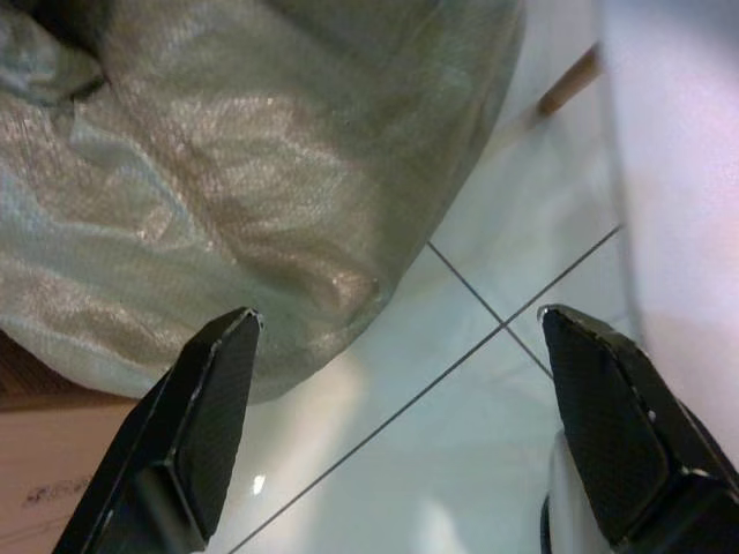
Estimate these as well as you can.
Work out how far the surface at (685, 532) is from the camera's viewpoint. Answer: 6.9 centimetres.
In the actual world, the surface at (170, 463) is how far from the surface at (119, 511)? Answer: 0.8 centimetres.
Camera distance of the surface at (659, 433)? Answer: 6.9 centimetres.
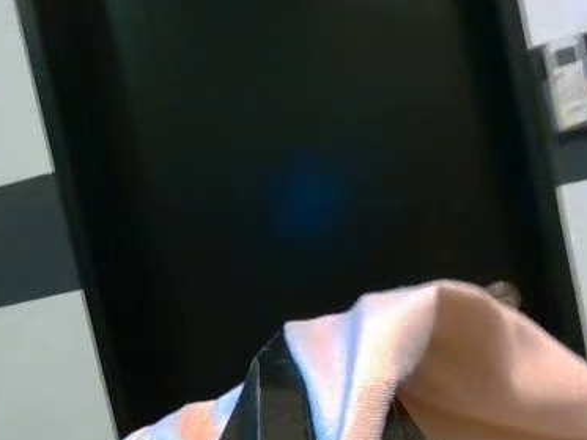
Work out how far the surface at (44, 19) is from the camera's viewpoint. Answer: 116.3 centimetres.
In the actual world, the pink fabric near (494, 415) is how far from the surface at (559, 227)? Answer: 104.7 centimetres.
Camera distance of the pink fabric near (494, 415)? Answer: 11.0 centimetres.
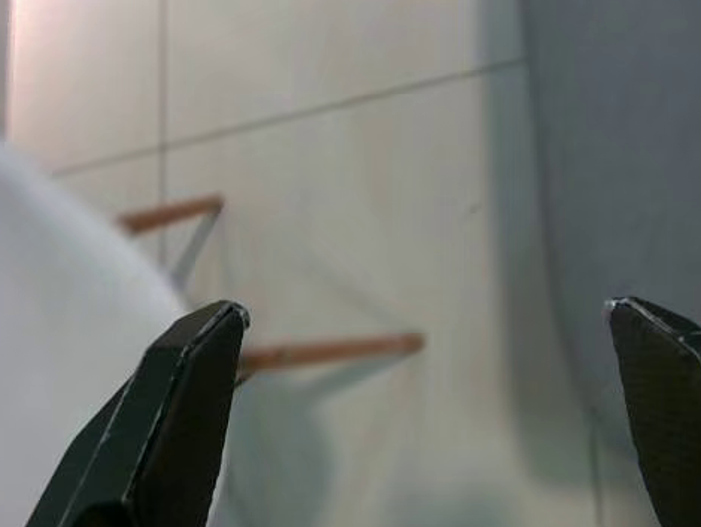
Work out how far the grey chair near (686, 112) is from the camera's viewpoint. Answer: 31.3 centimetres.
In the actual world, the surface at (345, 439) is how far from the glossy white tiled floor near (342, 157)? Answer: 39.7 centimetres.
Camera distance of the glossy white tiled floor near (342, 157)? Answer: 89.2 centimetres.
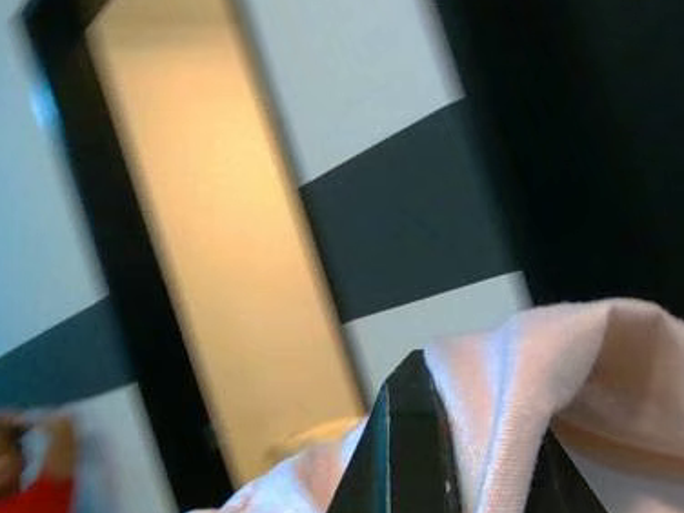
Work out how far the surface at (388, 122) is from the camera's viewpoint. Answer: 99.6 centimetres.
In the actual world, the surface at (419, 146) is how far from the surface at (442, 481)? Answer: 91.9 centimetres.
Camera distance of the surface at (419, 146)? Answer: 97.4 centimetres.
